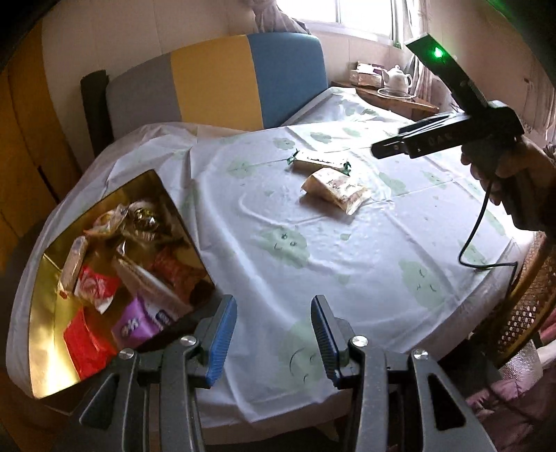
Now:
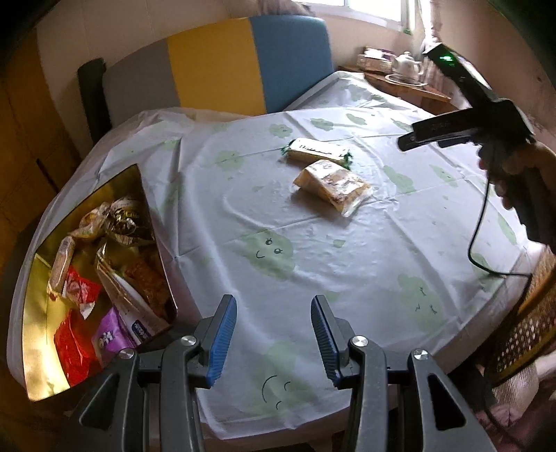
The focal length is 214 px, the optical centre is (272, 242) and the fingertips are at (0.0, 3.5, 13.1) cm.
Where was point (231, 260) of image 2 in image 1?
[252, 252]
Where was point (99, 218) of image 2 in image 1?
[118, 217]
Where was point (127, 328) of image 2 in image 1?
[151, 317]
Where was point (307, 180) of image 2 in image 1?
[313, 185]
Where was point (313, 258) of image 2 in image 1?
[325, 249]
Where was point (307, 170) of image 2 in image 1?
[314, 176]
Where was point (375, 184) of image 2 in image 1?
[372, 188]
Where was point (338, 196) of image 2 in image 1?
[342, 197]
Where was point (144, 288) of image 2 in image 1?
[170, 278]
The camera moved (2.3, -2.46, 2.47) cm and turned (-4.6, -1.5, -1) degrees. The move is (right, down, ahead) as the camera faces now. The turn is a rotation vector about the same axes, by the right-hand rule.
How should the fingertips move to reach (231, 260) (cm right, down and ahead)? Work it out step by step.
Match in image 1: (252, 252)
Lens distortion: small
With the camera's turn undone = (252, 252) rotated by (4.6, 1.5, 1) degrees = (258, 235)
Parallax in x = 258 − 231 = 27 px
Pixels from centre = 258 − 272 = -14 px
Depth = (focal length × move right − pixels from centre × move ahead) ÷ parallax = (214 × 2.3 − (-14) × 2.47) ÷ 27 = (492.2 − (-34.58)) ÷ 27 = 526.78 ÷ 27 = 19.5 cm
Right of the camera = (x − centre x) × depth ÷ focal length = (231 − 272) × 19.5 ÷ 214 = -3.7 cm
Down from the camera = (y − centre y) × depth ÷ focal length = (260 − 242) × 19.5 ÷ 214 = 1.6 cm
From the fingertips = (right, down, depth) − fingertips = (-3.7, 1.6, 19.5) − (0.0, 3.5, 13.1) = (-3.7, -1.9, 6.4) cm
Would the fingertips close on that exact spot? no
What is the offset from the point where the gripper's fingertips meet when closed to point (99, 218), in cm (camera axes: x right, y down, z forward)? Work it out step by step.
Match in image 1: (118, 217)
Lens distortion: too large to triangulate
Depth by eye ≈ 21.5 cm
Right of the camera ≈ -23.1 cm
Down from the camera ≈ -3.2 cm
From the fingertips = (right, down, depth) − fingertips = (-23.1, -3.2, 21.5) − (0.0, 3.5, 13.1) = (-23.1, -6.7, 8.4) cm
Would the fingertips close on that exact spot? no
